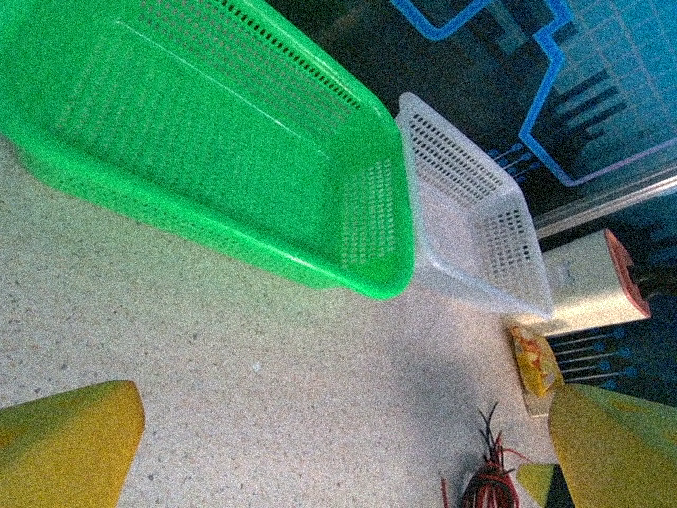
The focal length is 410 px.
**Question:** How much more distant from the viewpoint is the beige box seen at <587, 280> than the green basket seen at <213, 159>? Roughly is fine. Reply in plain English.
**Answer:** The beige box seen at <587, 280> sits 9 in further back.

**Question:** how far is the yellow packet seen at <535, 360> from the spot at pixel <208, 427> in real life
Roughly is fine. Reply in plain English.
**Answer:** Roughly 22 in.

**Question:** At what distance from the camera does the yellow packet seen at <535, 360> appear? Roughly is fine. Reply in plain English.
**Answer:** About 27 in from the camera.

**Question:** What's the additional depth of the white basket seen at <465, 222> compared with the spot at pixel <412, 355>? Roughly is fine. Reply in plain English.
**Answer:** I'd say 9 in.

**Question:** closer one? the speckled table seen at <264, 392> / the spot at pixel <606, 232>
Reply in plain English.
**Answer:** The nearer one is the speckled table seen at <264, 392>.

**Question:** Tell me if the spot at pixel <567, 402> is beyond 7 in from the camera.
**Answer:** no

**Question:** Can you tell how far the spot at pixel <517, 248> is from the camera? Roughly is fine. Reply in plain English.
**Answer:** About 28 in from the camera.

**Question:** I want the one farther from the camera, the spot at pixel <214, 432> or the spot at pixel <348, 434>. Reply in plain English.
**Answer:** The spot at pixel <348, 434>, I'd say.

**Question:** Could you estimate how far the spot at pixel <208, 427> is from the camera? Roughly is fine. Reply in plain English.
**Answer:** 13 in or so.

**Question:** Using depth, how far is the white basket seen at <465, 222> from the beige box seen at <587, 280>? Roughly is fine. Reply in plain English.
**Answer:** Roughly 9 in.

